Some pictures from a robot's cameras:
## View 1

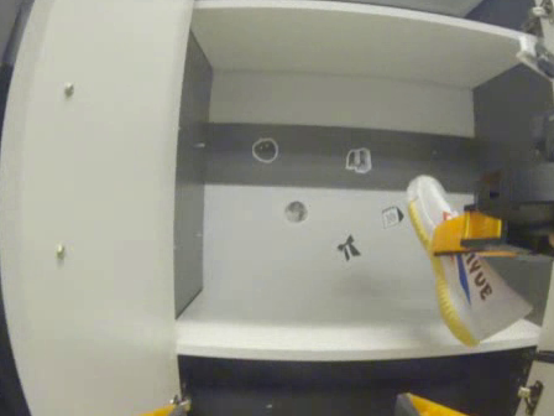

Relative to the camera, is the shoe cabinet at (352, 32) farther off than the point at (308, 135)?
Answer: no
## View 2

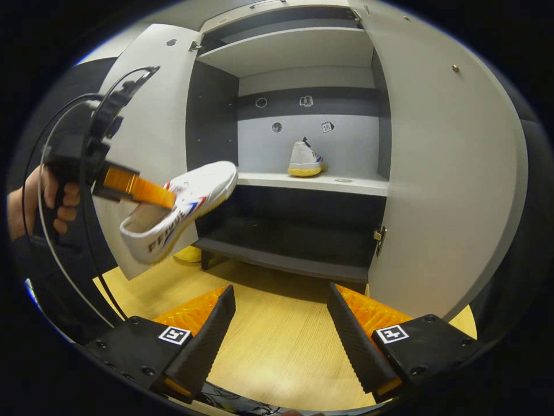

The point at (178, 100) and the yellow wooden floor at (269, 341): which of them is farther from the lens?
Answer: the point at (178, 100)
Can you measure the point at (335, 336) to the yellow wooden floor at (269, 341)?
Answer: 133 millimetres
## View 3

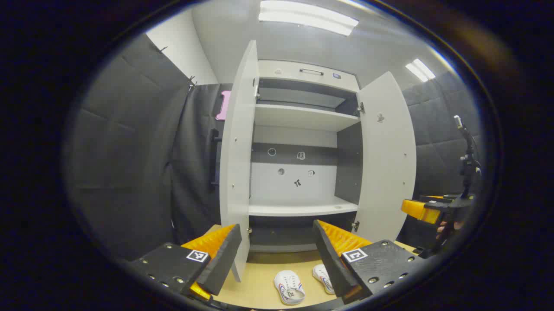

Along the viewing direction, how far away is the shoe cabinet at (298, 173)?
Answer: 769 millimetres
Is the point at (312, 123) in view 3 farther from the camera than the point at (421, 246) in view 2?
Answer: yes
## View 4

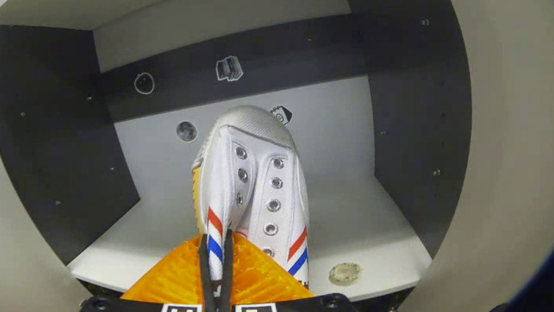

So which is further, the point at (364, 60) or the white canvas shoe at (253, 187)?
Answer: the point at (364, 60)
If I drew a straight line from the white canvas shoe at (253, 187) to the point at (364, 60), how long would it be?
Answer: 325 millimetres
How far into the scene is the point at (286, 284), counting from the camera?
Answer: 96 millimetres
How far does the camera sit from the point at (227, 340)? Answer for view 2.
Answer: 267 millimetres
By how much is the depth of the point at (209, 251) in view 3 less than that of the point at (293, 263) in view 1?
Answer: 620 millimetres
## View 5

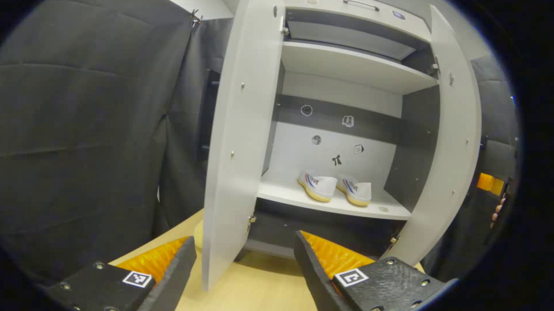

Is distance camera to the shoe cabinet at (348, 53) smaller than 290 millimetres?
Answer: no
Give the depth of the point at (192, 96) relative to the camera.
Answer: 966 millimetres
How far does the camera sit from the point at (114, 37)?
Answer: 414 millimetres
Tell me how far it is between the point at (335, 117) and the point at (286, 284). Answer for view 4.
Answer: 345 millimetres
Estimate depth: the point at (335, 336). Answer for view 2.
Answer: 272 millimetres
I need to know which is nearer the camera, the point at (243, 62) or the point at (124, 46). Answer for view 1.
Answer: the point at (124, 46)
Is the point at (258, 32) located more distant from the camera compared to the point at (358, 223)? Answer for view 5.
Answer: no
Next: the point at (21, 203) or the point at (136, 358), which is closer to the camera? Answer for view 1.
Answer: the point at (21, 203)
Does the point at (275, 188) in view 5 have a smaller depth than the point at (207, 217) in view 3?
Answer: yes
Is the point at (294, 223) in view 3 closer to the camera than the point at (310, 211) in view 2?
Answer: no
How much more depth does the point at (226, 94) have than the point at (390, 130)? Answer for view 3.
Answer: 627 millimetres
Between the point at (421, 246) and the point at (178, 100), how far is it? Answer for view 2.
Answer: 581 millimetres
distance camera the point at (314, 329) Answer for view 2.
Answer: 297 millimetres
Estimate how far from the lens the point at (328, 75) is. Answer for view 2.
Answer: 434 millimetres
